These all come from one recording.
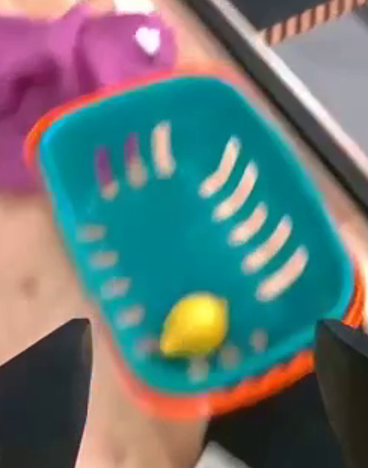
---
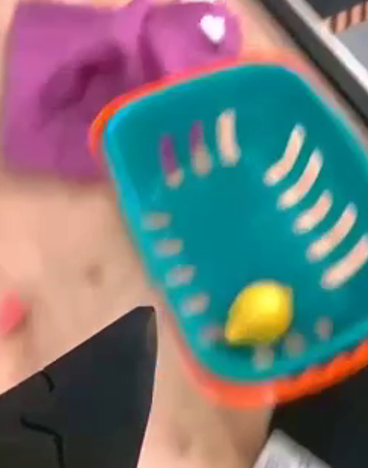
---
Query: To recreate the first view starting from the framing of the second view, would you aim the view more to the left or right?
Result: right
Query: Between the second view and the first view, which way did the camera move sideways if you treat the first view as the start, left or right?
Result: left
